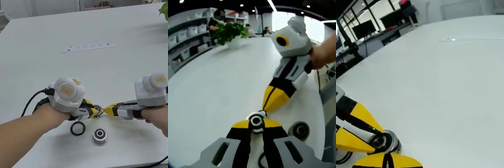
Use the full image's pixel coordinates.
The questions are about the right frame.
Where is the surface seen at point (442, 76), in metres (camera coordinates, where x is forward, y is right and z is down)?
(0.257, 0.046, -0.016)

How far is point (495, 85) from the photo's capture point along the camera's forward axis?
0.18m

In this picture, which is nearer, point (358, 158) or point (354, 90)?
point (358, 158)

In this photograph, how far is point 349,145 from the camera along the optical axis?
0.10m

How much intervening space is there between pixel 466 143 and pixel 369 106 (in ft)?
0.65

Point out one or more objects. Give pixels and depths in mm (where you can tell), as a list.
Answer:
- ring (337, 158)
- wheel (389, 143): 129 mm

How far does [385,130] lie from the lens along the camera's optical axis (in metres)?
0.14

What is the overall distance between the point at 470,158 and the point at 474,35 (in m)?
0.43

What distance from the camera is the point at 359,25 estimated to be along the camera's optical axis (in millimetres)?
2116

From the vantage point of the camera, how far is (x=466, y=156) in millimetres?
111

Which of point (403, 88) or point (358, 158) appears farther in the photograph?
point (403, 88)

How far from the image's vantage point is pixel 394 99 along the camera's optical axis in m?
0.24

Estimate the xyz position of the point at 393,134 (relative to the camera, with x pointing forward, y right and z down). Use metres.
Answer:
(0.140, -0.029, 0.060)

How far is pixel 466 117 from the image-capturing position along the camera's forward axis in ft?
0.51

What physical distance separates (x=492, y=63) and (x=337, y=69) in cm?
323.4

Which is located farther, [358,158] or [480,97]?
[480,97]

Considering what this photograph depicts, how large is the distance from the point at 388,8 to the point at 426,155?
3.74 metres

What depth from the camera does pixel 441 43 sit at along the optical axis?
440 mm
